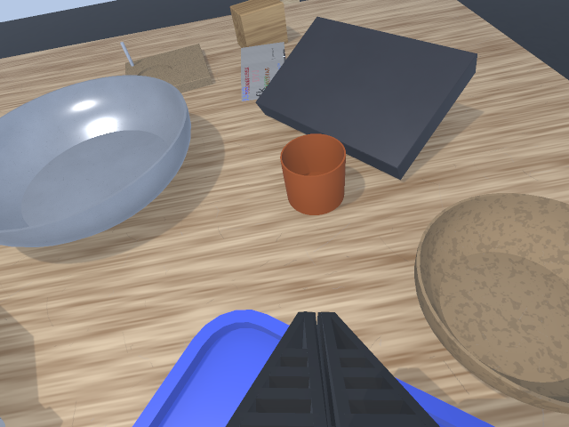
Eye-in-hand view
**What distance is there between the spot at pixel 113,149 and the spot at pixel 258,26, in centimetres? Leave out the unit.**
24

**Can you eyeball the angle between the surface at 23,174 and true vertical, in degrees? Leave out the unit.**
56

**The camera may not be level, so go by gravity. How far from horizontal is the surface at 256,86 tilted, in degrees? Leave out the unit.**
15

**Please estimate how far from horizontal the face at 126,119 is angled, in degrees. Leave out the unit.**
37

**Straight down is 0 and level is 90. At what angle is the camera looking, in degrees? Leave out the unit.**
41

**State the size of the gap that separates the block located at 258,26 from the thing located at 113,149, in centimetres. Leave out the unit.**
16

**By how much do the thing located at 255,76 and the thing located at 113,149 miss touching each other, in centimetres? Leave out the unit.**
8

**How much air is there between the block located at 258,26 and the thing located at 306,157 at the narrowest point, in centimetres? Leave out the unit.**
25

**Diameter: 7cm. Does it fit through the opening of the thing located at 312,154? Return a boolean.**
false

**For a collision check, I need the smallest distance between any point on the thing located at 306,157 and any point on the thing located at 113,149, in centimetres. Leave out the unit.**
8

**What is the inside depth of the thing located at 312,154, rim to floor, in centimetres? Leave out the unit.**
4

